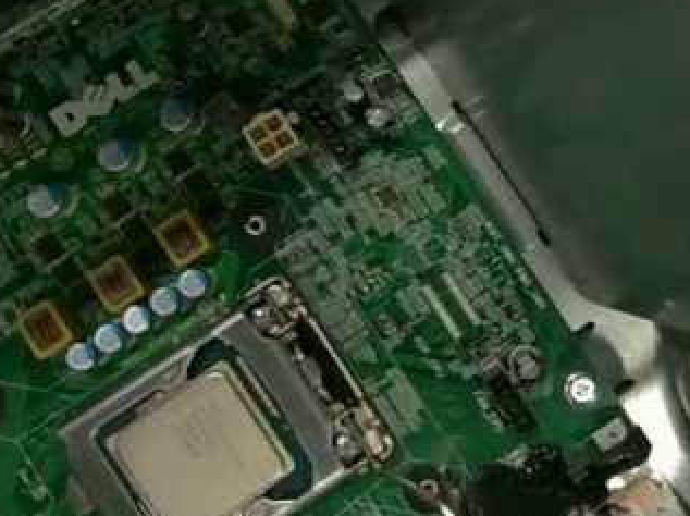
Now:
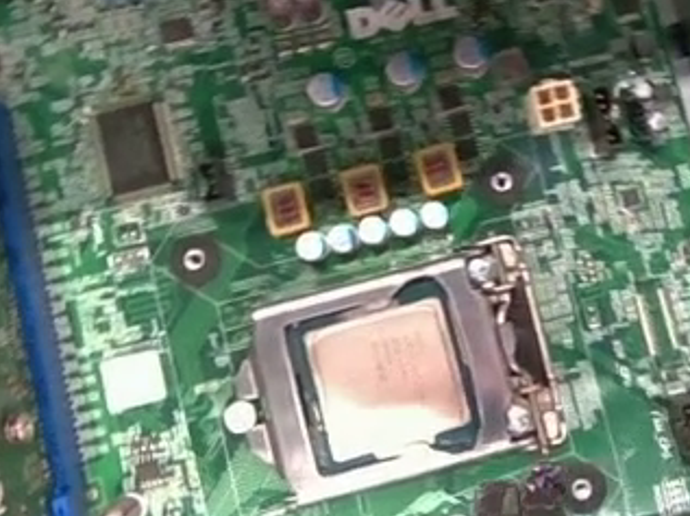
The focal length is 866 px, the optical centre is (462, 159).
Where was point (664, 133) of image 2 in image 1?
[396, 124]
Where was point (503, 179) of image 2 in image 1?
[257, 222]
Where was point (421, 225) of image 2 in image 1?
[182, 298]
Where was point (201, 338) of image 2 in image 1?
[11, 479]
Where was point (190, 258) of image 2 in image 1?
out of view
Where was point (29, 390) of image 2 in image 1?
out of view
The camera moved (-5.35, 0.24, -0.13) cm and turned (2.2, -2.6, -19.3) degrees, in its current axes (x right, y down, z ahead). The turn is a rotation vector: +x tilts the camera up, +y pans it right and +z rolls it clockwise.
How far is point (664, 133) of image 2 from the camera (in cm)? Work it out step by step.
In image 1: (396, 124)
Lens distortion: small
Corrected for the turn = (396, 124) rotated by (-2.2, 2.6, 19.3) degrees = (444, 143)
Disparity in x = 444 − 664 = -220 px
Pixels from centre = 444 − 462 = -18 px
Depth = (focal length × move right − pixels from centre × move ahead) ÷ disparity = (866 × (-5.35) − (-18) × (-0.13)) ÷ (-220) = (-4633.1 − 2.34) ÷ (-220) = -4635.44 ÷ (-220) = 21.1 cm
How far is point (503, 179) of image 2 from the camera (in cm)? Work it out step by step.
In image 1: (257, 222)
Lens distortion: small
Corrected for the turn = (257, 222) rotated by (-2.2, 2.6, 19.3) degrees = (282, 190)
Disparity in x = 282 − 503 = -221 px
Pixels from centre = 282 − 462 = -180 px
Depth = (focal length × move right − pixels from centre × move ahead) ÷ disparity = (866 × (-5.35) − (-180) × (-0.13)) ÷ (-221) = (-4633.1 − 23.4) ÷ (-221) = -4656.5 ÷ (-221) = 21.1 cm
